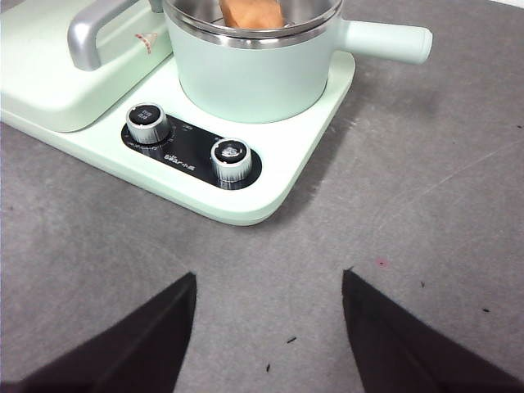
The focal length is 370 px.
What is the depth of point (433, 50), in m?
0.518
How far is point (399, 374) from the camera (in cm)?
8.0
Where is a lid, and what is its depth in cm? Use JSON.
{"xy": [47, 93], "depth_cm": 31.5}
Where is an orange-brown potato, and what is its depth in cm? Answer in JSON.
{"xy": [242, 14], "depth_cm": 31.7}
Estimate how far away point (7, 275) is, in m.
0.314
